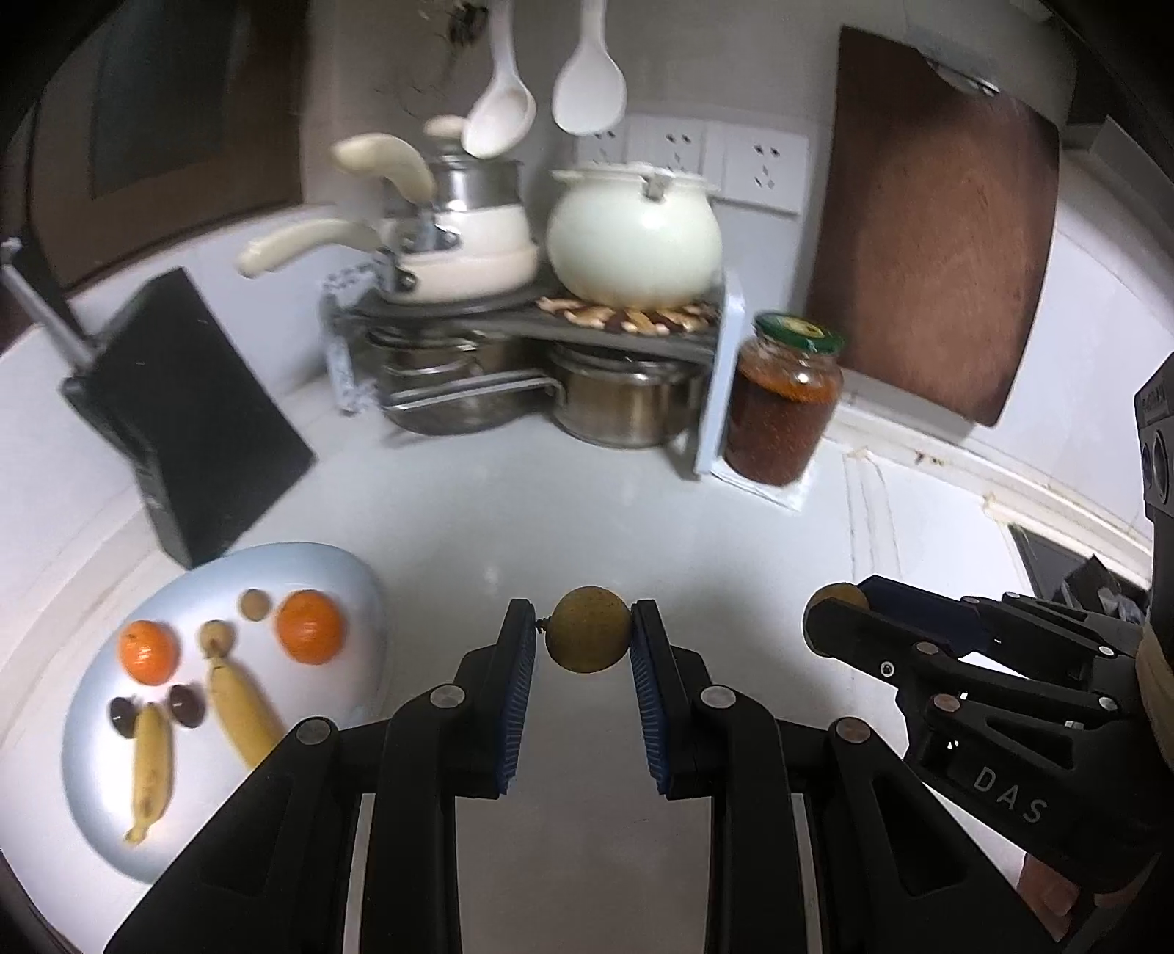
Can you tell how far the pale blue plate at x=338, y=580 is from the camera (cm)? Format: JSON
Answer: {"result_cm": 26.9}
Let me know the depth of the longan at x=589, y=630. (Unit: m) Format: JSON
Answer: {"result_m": 0.110}
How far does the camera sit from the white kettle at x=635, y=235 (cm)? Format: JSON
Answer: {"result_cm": 31.1}
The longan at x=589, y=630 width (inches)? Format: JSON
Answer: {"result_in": 0.9}
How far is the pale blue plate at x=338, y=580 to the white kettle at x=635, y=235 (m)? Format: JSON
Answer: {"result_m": 0.336}
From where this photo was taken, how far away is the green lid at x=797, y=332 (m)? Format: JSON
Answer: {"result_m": 0.320}
